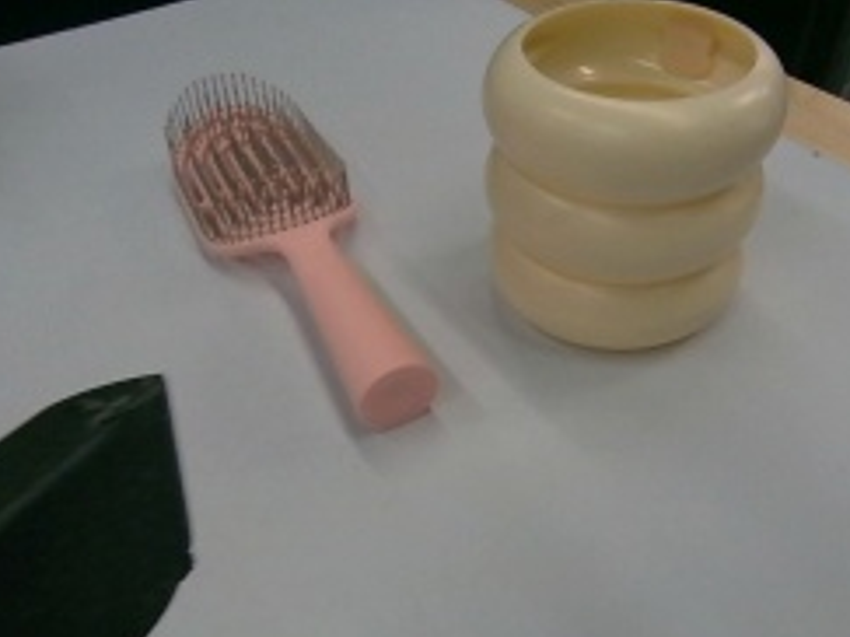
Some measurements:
- Pretend the robot grabs the pink hairbrush and brings it to the handle. Does the gripper carry it left or right in the frame?
A: left
B: right
- B
- The handle narrower than 1.4 cm?
A: Yes
B: No
- B
- Image-space vertical direction needed to move the pink hairbrush onto the handle: up or down?
A: up
B: down
- B
